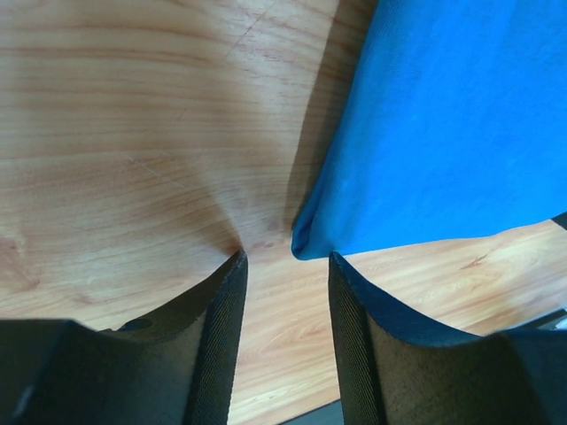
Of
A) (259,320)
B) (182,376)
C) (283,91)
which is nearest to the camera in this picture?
(182,376)

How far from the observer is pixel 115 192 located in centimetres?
10.8

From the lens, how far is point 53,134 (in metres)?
0.09

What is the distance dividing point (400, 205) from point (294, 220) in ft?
0.16

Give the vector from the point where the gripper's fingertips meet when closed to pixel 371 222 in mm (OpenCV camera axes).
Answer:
(37, -17, 3)

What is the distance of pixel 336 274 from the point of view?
0.13 meters

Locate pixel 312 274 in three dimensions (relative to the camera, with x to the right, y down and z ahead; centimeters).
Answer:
(1.2, 3.1, 18.4)

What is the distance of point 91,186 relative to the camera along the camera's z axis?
4.08 inches

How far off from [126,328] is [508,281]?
361 millimetres

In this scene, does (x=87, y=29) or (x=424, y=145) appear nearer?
(x=87, y=29)

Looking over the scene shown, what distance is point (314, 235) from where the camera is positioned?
0.15 m

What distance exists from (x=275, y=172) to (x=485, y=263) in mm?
228

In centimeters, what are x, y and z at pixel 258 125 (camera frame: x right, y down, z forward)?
(-1.0, -2.9, 11.3)

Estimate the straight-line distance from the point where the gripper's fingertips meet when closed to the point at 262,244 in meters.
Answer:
0.01

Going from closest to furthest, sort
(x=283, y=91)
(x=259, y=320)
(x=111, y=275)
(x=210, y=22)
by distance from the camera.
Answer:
1. (x=210, y=22)
2. (x=283, y=91)
3. (x=111, y=275)
4. (x=259, y=320)

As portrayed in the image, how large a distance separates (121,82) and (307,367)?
24.6 centimetres

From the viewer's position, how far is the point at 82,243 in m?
0.12

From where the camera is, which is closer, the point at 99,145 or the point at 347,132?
the point at 99,145

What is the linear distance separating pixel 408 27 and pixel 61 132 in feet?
0.33

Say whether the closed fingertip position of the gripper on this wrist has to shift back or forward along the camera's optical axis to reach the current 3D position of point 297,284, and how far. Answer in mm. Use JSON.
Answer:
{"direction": "forward", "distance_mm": 36}

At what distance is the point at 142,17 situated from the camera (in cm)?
8.1

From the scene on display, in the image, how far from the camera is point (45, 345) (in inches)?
1.27

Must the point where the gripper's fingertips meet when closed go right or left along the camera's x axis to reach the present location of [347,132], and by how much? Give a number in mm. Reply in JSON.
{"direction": "right", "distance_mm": 21}

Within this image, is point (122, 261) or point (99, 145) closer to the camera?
point (99, 145)

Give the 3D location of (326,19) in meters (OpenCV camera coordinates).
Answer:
(0.011, -0.056, 0.098)

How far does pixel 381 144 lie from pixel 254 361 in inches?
6.65

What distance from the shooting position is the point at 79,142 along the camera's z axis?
94 millimetres
